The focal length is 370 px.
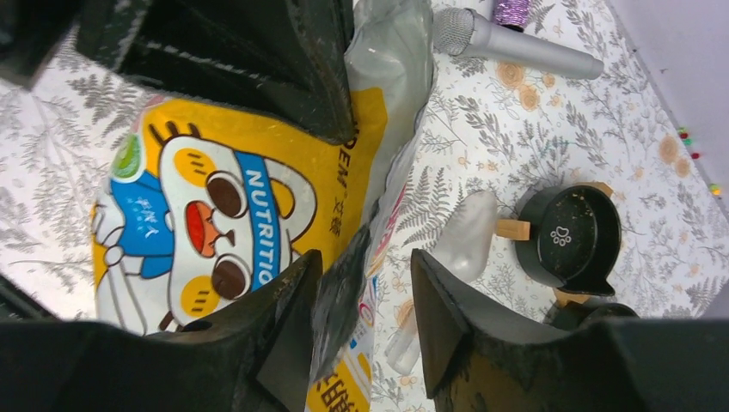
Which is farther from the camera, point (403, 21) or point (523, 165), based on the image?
point (523, 165)

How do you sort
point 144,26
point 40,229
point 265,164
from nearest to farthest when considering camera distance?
1. point 144,26
2. point 265,164
3. point 40,229

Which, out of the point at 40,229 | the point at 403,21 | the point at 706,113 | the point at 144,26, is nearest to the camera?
the point at 144,26

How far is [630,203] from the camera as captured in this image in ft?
1.71

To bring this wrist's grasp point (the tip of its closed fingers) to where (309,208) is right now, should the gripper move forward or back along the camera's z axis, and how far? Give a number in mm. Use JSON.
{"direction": "forward", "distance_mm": 24}

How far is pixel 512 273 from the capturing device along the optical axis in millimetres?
469

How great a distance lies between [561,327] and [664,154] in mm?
309

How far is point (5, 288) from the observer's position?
0.31 metres

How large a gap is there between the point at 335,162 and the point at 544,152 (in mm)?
399

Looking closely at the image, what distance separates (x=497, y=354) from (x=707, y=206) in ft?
2.39

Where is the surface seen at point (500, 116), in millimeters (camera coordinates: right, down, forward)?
(161, -114, 449)

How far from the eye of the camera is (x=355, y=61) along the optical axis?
120 mm

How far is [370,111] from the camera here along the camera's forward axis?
0.13m

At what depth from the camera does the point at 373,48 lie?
117 millimetres

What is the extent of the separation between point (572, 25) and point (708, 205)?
1.205 feet

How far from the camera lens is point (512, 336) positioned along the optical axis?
63 millimetres

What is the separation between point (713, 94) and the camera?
1.641 ft

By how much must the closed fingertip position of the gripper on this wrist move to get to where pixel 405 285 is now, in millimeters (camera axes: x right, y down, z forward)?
(43, 68, 276)

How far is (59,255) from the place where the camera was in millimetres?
323

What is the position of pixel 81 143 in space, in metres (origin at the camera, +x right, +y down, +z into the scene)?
(-0.252, -0.058, 0.323)

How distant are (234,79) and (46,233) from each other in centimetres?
31.7

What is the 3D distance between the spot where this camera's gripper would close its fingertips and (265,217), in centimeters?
6.5

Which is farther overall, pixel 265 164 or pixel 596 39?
pixel 596 39

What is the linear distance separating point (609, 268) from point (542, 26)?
31.0cm

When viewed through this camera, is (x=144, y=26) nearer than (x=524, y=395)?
No

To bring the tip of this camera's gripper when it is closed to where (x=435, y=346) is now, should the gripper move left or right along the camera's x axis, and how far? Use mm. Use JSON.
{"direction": "right", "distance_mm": 19}

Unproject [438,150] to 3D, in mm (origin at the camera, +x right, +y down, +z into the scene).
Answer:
(81, -69, 427)
